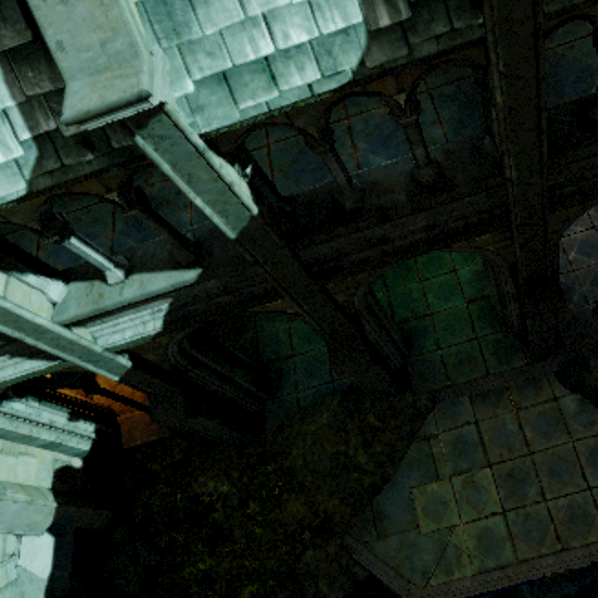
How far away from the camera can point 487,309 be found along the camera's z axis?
12.3m

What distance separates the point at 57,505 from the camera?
12.0m

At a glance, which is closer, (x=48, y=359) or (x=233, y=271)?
(x=233, y=271)

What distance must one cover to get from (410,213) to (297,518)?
759 centimetres

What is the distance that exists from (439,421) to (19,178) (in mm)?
9133

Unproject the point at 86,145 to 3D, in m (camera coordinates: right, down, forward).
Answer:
(-1.90, -1.44, 5.44)

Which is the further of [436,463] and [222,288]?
[436,463]

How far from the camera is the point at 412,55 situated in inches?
185

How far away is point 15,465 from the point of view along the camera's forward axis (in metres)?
11.9

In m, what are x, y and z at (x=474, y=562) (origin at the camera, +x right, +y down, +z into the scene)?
(3.18, 4.48, 11.05)

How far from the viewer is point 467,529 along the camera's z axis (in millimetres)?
11264

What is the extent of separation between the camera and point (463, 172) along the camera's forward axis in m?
6.73

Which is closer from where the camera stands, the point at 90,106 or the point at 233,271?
the point at 90,106

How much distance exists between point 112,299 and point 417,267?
7.37 metres

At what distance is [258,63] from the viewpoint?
4.90 metres

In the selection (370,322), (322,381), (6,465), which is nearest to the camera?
(370,322)

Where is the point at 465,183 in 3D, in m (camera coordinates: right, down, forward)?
(2.00, -1.39, 6.66)

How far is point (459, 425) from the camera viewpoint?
39.2 feet

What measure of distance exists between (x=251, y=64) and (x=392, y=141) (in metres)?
4.00

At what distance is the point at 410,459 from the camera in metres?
12.1

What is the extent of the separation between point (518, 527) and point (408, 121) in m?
8.25

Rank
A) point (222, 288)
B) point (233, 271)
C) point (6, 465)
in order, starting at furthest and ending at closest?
point (6, 465) → point (222, 288) → point (233, 271)

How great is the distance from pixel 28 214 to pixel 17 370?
11.3 feet
